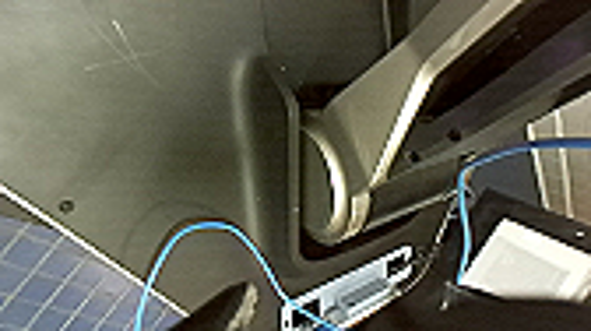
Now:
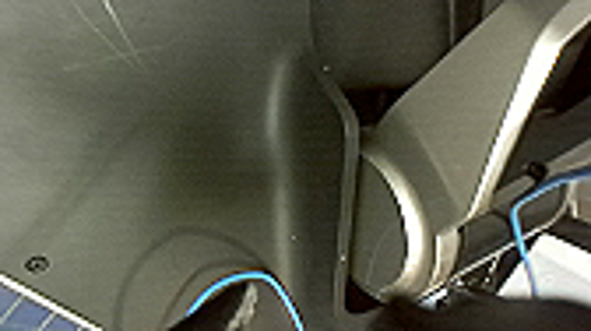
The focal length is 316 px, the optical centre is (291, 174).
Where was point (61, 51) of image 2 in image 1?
[84, 56]
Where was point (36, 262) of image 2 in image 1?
[67, 205]
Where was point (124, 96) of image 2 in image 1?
[128, 88]
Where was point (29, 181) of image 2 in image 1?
[62, 148]
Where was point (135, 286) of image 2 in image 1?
[136, 231]
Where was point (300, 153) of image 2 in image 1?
[259, 131]
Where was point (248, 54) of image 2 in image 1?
[217, 58]
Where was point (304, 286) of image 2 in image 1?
[268, 239]
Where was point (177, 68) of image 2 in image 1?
[166, 68]
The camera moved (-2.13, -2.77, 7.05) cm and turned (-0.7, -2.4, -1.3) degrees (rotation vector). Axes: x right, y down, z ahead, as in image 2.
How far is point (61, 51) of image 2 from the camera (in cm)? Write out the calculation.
In image 1: (84, 56)
Lens distortion: small
Without the rotation = (84, 56) rotated by (0.7, 2.4, 1.3) degrees = (104, 50)
Parallax in x = 104 - 61 = 43 px
Pixels from centre = 104 - 291 = -187 px
Depth = (focal length * move right - pixels from centre * move ahead) / parallax = (316 * (-2.13) - (-187) * 7.05) / 43 = (-673.08 - (-1318.35)) / 43 = 645.27 / 43 = 15.0 cm
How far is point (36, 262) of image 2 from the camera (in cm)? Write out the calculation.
In image 1: (67, 205)
Lens distortion: small
Without the rotation = (67, 205) rotated by (0.7, 2.4, 1.3) degrees = (86, 196)
Parallax in y = 196 - 262 = -66 px
Pixels from centre = 196 - 174 = 22 px
Depth = (focal length * move down - pixels from centre * move ahead) / parallax = (316 * (-2.77) - 22 * 7.05) / (-66) = (-875.32 - 155.1) / (-66) = -1030.42 / (-66) = 15.6 cm
